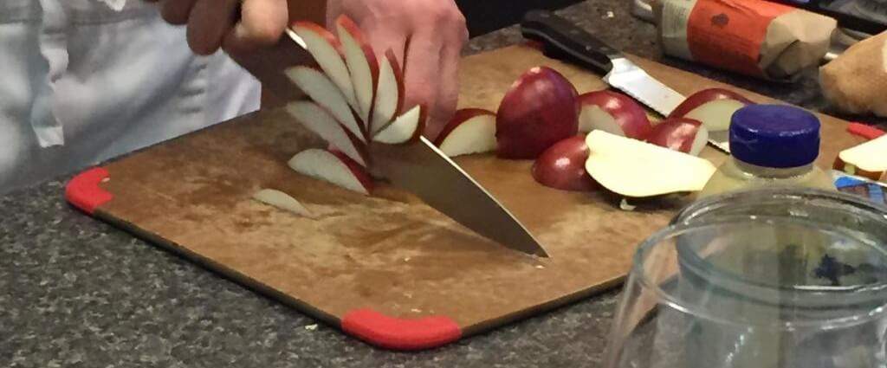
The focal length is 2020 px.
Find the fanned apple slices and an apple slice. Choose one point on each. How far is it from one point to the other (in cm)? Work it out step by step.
Fanned apple slices: pixel (349, 104), depth ≈ 118.9 cm
Apple slice: pixel (643, 167), depth ≈ 117.2 cm
Difference across the image ≈ 17.5 cm
Depth difference = 118.9 − 117.2 = 1.7 cm
Distance = √(difference across the image² + depth difference²) = √(17.5² + 1.7²) = 17.6 cm
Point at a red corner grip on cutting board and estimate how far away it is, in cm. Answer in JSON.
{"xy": [401, 330], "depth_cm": 101.3}
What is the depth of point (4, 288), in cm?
106.9
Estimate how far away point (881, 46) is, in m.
1.28
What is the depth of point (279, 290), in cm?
105.2
